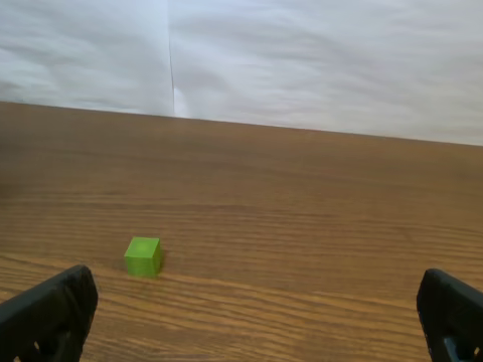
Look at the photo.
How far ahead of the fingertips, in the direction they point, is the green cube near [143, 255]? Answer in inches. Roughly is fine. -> Around 6 inches
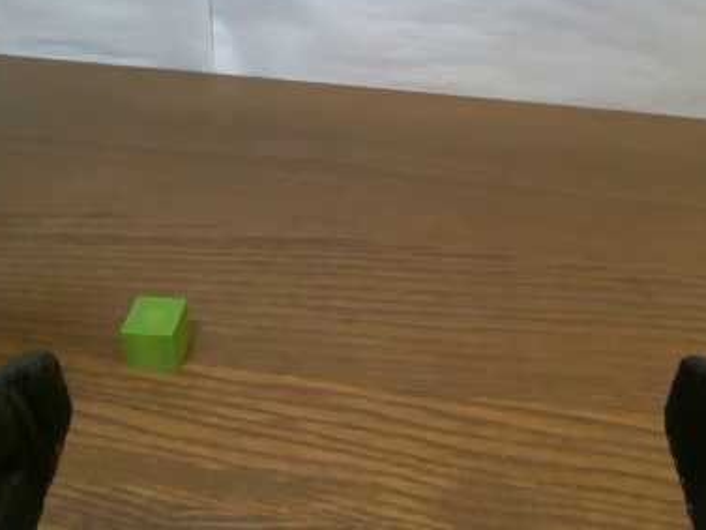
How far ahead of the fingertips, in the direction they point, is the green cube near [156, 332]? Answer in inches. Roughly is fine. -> Around 6 inches
